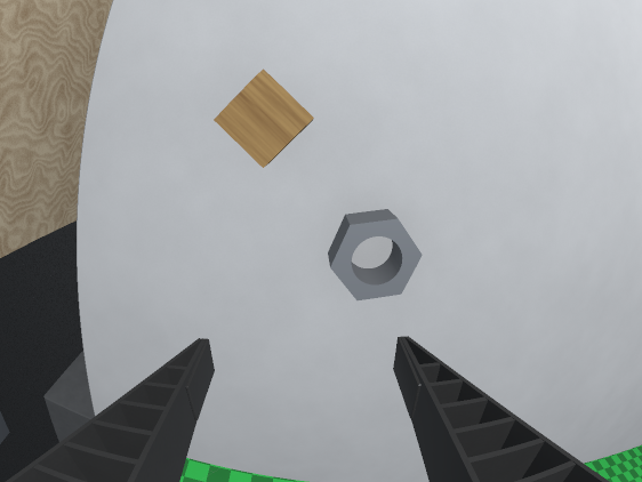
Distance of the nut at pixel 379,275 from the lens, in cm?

17.1

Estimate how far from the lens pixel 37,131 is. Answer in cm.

41.7

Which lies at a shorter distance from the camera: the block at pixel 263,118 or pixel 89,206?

block at pixel 263,118

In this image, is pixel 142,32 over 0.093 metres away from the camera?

Yes

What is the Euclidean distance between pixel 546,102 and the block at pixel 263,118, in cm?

15.8

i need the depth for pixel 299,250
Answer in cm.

17.7

